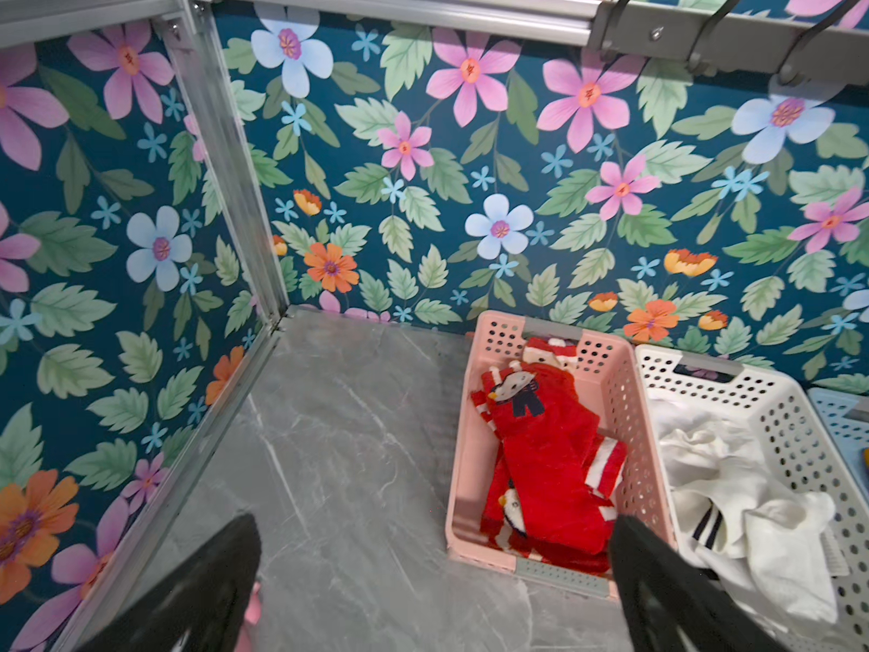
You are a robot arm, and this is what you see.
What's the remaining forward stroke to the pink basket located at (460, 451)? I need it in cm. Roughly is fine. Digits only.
23

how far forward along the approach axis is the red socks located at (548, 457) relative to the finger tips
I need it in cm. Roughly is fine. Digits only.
24

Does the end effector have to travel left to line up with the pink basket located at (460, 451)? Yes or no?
no

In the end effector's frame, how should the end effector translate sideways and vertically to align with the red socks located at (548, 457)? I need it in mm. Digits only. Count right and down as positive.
(+118, +215)

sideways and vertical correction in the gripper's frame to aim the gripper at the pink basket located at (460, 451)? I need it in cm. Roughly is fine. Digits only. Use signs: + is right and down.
(+2, +20)

